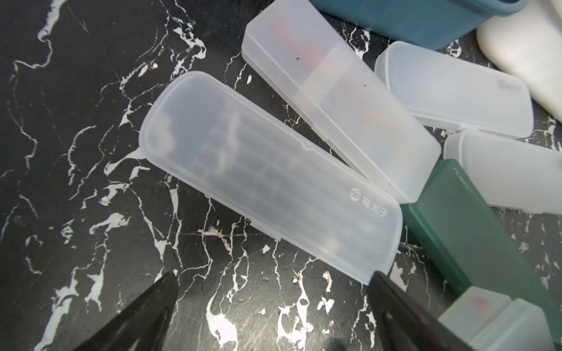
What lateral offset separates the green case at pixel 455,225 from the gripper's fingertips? right 16.6 cm
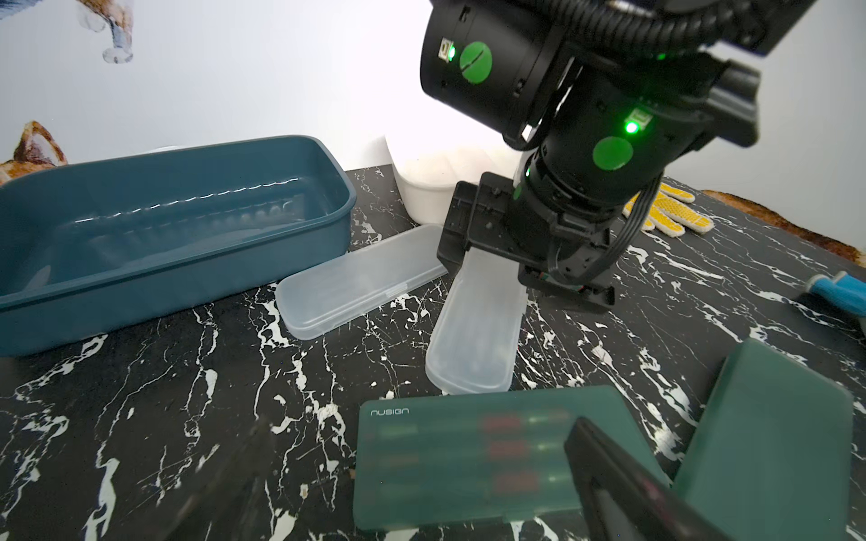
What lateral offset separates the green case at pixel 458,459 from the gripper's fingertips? right 2.3 cm
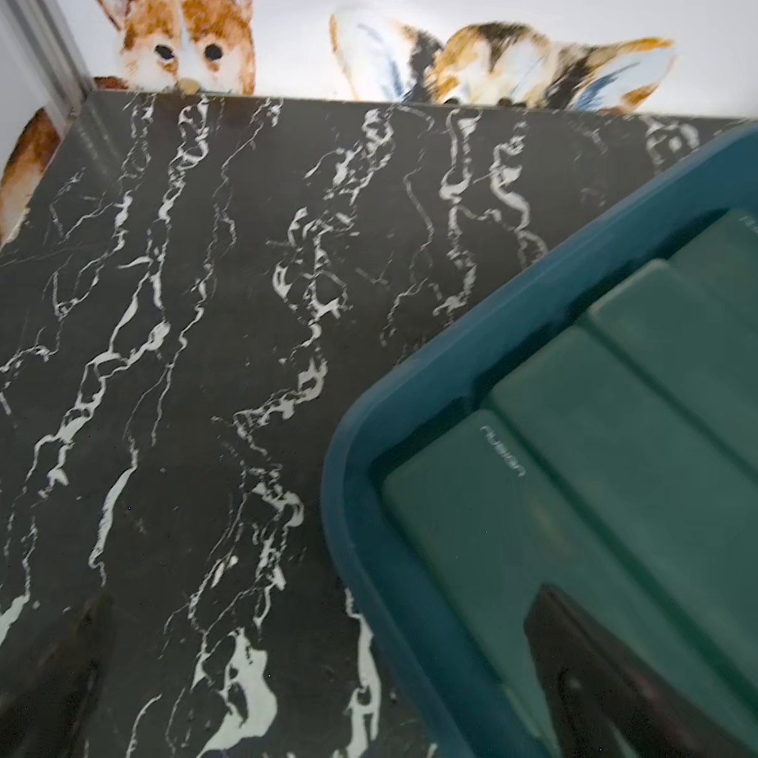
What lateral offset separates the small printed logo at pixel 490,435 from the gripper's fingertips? right 7.8 cm
